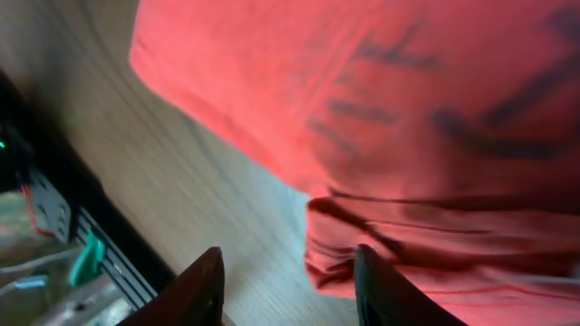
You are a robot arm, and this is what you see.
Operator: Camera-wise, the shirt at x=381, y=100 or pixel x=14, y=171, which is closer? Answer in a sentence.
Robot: The shirt at x=381, y=100 and pixel x=14, y=171 differ in depth, and the closer of them is the shirt at x=381, y=100.
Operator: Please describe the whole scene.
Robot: A crumpled piece of red fabric lies on a light greyish-brown surface. The dark tips of a gripper show at the bottom edge. At the left, past a dark edge, there are some blurry items, including something teal.
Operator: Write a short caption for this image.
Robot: Gripper above crumpled red cloth
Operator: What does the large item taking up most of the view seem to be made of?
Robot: Soft fabric
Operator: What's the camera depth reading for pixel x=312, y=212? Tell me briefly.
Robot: Pixel x=312, y=212 is at a depth of 16.0 centimeters.
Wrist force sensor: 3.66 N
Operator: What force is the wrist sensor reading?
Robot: The wrist force sensor reads 3.66 N.
